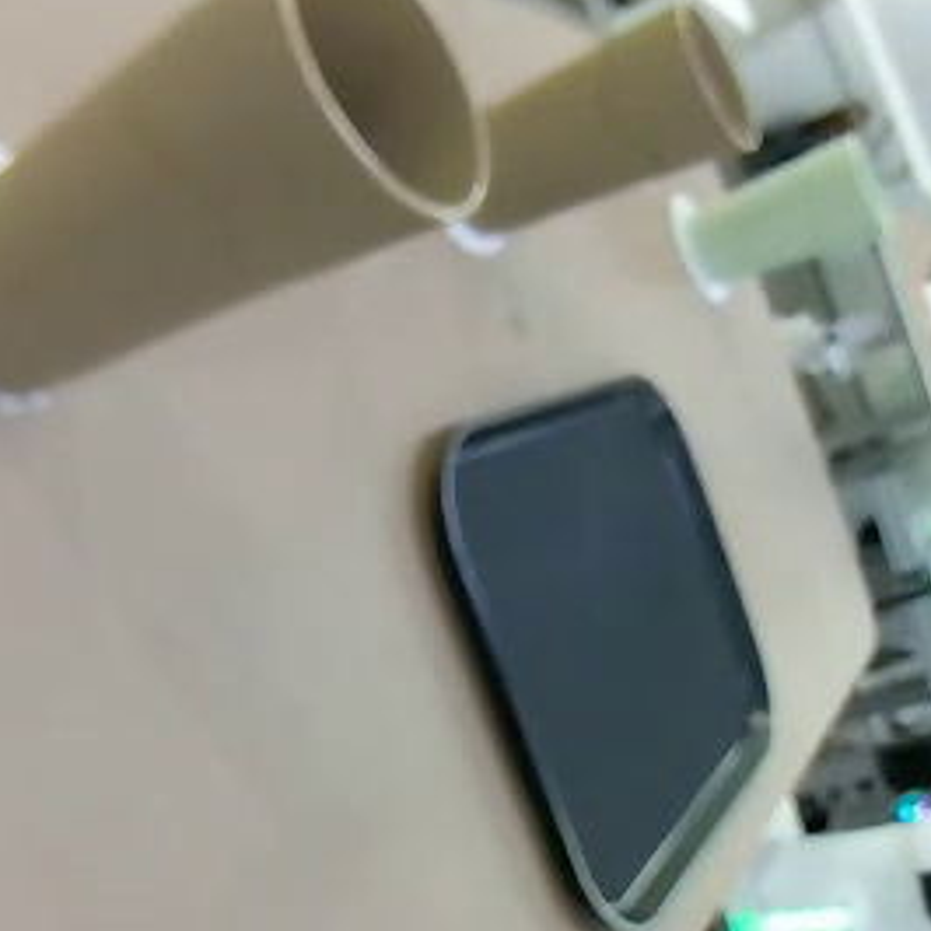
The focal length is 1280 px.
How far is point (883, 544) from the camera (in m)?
2.736
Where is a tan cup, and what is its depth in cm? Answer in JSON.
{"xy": [292, 127], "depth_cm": 27.2}
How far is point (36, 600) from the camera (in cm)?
36.4
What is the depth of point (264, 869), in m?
0.422
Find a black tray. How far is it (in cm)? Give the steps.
Position in the image: (596, 589)
Edge pixels: (534, 412), (690, 854)
Apparent span = √((690 - 534)² + (854 - 412)²) = 469 px
Actual span ≈ 25.9 cm
Depth = focal length · actual span / apparent span = 1280 · 25.9 / 469 = 70.7 cm
